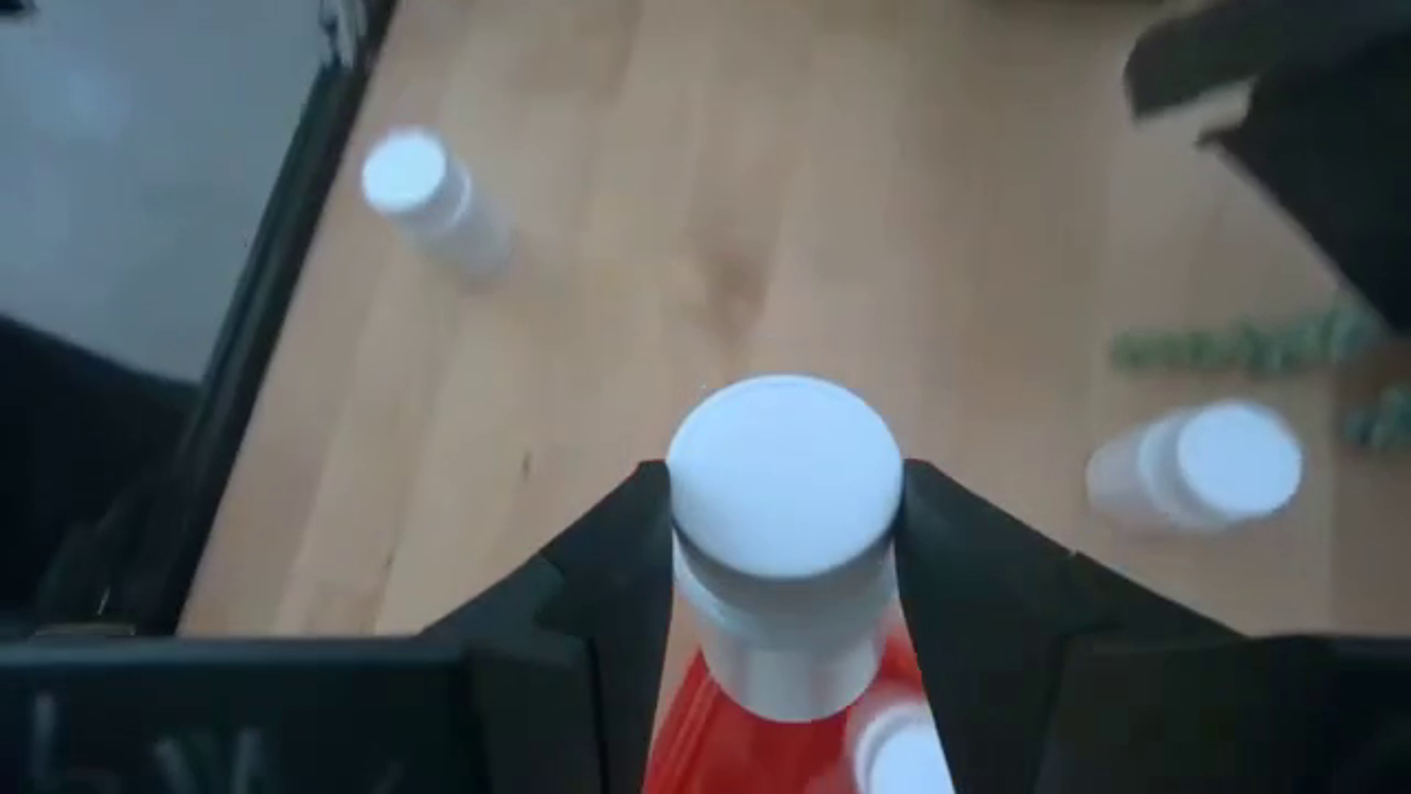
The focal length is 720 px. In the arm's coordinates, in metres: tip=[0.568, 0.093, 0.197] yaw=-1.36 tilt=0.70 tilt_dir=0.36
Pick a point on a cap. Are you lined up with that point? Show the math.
Cap: at (785, 477)
Spot straight below the gripper: (772, 519)
Error right in the image ≈ 0.002 m
Error up in the image ≈ 0.005 m
Image right, in the arm's axes = (cos(yaw), sin(yaw)) = (cos(-1.36), sin(-1.36)) = (0.209, -0.978)
Image up, in the arm's axes = (-sin(yaw), cos(yaw)) = (0.978, 0.209)
Move = error right × image right + error up × image up = 0.002 × (0.209, -0.978) + 0.005 × (0.978, 0.209) = (0.005, -0.001) m
Goal = tip + move = (0.568, 0.093) + (0.005, -0.001) = (0.573, 0.092) m
Length of the move = √(0.005² + (-0.001)²) = 0.005 m
Lined up (within 0.02 m)? 0.005 < 0.02, so yes
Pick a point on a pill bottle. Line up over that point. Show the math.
Pill bottle: at (783, 530)
Spot straight below the gripper: (772, 519)
Error right in the image ≈ 0.001 m
Error up in the image ≈ -0.003 m
Image right, in the arm's axes = (cos(yaw), sin(yaw)) = (cos(-1.36), sin(-1.36)) = (0.209, -0.978)
Image up, in the arm's axes = (-sin(yaw), cos(yaw)) = (0.978, 0.209)
Move = error right × image right + error up × image up = 0.001 × (0.209, -0.978) + (-0.003) × (0.978, 0.209) = (-0.003, -0.002) m
Goal = tip + move = (0.568, 0.093) + (-0.003, -0.002) = (0.565, 0.091) m
Length of the move = √((-0.003)² + (-0.002)²) = 0.004 m
Lined up to begin with (within 0.02 m)? 0.004 < 0.02, so yes
